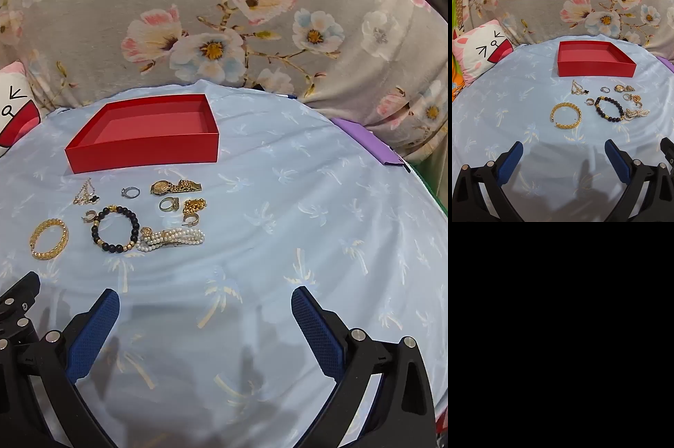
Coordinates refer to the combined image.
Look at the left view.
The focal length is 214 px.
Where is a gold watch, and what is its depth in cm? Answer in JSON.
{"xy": [175, 187], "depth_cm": 27.0}
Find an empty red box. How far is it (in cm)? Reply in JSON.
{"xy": [150, 153], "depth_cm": 29.2}
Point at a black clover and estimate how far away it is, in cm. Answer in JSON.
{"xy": [86, 195], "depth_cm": 26.2}
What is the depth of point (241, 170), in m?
0.306
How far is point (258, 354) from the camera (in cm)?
14.7
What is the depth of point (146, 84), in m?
0.540
